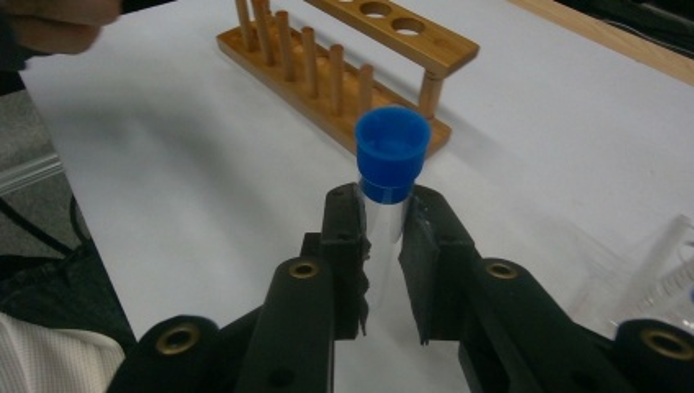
the blue-capped tube at (x=392, y=167) camera range = 74 mm.
depth reading for the surface at (x=521, y=28) = 401 mm.
depth at the surface at (x=666, y=343) = 57 mm.
est. distance the surface at (x=542, y=126) to the blue-capped tube at (x=392, y=167) = 286 mm.
distance between the surface at (x=454, y=282) and the surface at (x=693, y=272) = 126 mm.
far object the surface at (x=542, y=126) vs the surface at (x=454, y=282) = The surface at (x=542, y=126).
greater camera distance (the surface at (x=542, y=246), the surface at (x=693, y=272)) = The surface at (x=542, y=246).
est. distance the surface at (x=521, y=28) to the surface at (x=542, y=246) = 286 mm.
